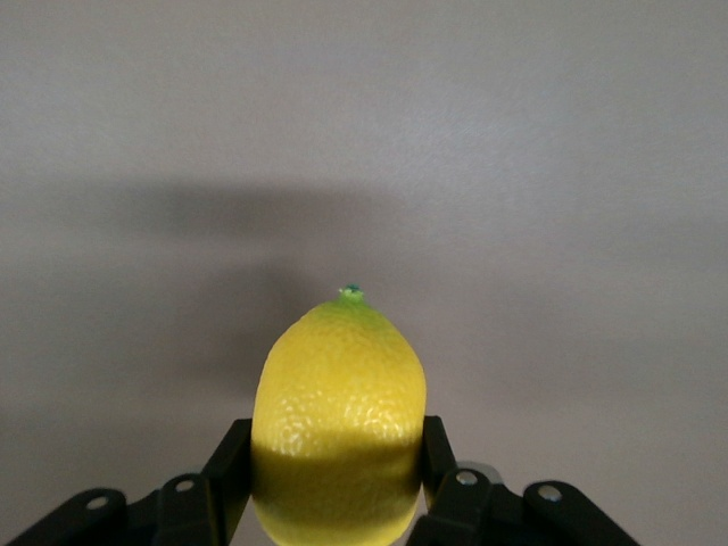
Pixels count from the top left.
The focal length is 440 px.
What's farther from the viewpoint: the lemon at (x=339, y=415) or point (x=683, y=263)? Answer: point (x=683, y=263)
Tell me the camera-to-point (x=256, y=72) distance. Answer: 25.0 centimetres
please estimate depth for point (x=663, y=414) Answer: 29.9 centimetres
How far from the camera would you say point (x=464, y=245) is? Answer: 27.3 centimetres
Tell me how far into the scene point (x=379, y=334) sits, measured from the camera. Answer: 14.8 centimetres
